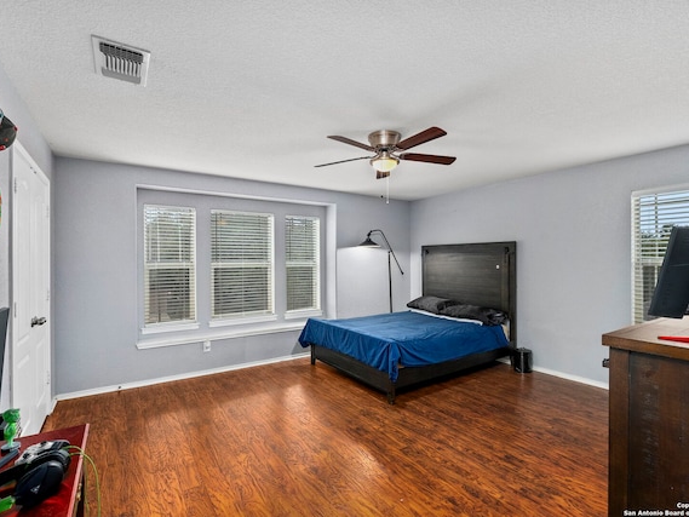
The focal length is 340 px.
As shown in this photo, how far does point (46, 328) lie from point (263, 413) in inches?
81.8

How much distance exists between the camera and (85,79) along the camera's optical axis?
2071mm

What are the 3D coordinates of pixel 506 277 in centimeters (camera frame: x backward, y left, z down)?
(-469, -220, 27)

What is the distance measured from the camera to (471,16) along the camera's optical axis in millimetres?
1564

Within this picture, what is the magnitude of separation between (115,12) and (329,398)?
3.36m

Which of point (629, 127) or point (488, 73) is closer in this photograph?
point (488, 73)

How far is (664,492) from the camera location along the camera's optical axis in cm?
114

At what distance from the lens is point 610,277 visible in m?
3.77

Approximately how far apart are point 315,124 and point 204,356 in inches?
125

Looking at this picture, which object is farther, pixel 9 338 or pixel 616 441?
pixel 9 338

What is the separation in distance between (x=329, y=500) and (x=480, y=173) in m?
3.87

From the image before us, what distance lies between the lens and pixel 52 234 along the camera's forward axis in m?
3.34

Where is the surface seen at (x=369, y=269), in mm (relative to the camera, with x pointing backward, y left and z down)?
(-5795, -427, 187)

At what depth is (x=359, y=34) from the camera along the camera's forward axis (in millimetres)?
1681

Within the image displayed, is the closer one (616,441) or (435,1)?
(616,441)

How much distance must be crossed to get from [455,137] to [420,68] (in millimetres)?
1232

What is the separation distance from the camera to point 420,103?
2.41 m

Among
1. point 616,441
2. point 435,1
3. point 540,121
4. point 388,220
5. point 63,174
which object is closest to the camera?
point 616,441

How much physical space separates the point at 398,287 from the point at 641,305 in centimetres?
335

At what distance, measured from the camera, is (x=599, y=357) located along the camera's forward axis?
3872 millimetres

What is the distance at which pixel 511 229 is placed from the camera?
4.72 meters

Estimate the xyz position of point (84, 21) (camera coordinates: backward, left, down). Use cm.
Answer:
(-157, 120, -110)

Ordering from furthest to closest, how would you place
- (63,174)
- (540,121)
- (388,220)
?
(388,220) > (63,174) > (540,121)
